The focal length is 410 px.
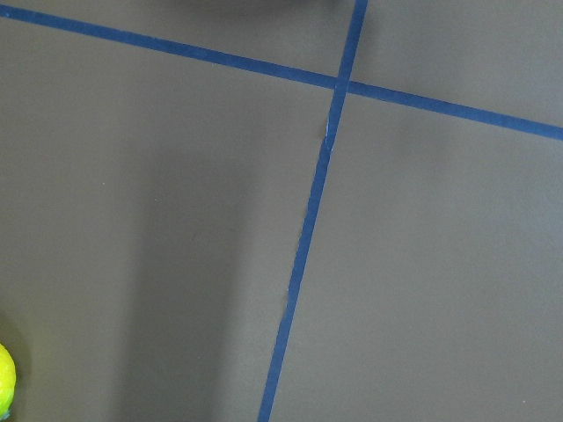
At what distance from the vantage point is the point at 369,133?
1.119 feet

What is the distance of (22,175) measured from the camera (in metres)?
0.350

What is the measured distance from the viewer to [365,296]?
349 millimetres

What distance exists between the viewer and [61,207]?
351 millimetres

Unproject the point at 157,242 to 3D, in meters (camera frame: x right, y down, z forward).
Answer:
(-0.108, 0.028, 0.351)

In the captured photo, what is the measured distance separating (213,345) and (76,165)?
0.638 ft

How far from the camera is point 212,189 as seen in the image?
1.139 feet

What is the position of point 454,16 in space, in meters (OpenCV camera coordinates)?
(0.141, -0.159, 0.334)

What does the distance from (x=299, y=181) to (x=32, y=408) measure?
1.026 ft

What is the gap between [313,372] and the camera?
1.162 feet

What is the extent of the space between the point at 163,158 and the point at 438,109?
0.235m

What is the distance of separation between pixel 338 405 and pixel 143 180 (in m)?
0.258

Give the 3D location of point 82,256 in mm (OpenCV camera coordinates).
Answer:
(-174, 41, 353)

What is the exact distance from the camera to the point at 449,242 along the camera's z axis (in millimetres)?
345

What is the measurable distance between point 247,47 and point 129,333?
267 millimetres

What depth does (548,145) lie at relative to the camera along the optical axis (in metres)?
0.338

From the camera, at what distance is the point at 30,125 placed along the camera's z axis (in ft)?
1.141

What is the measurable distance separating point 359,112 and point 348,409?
0.257 m
